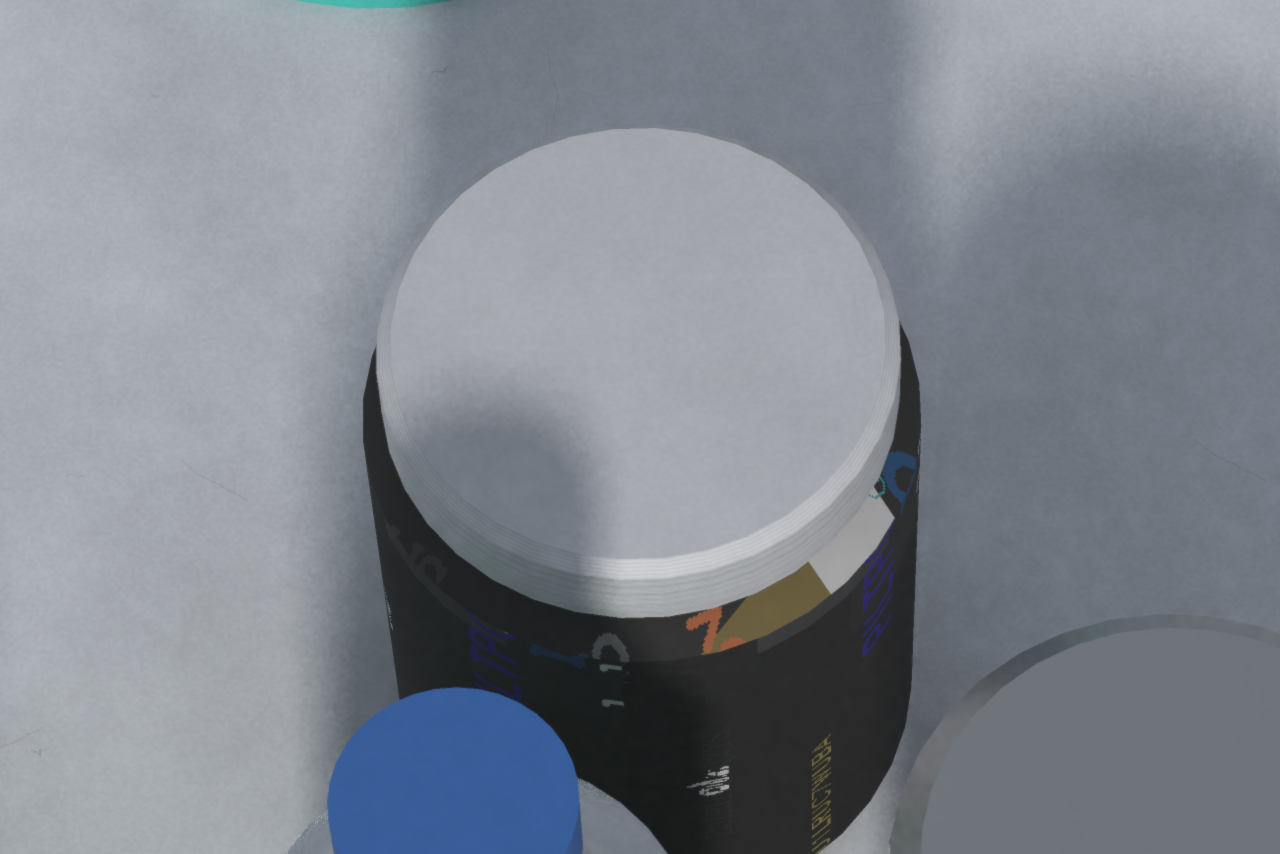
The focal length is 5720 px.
(1) Need the closer of pixel <365, 318> and pixel <589, 392> to the camera.
Solution: Pixel <589, 392>
(2) camera to pixel <618, 391> distance pls
Solution: 76.0 cm
(3) Work out how far the jar at <657, 477> is from the camera's viewpoint.
Solution: 75.4 cm
(4) What distance is pixel <381, 425> from the camera at?
Solution: 77.8 cm
(5) Quick one: depth of pixel <885, 809>?
Solution: 84.7 cm
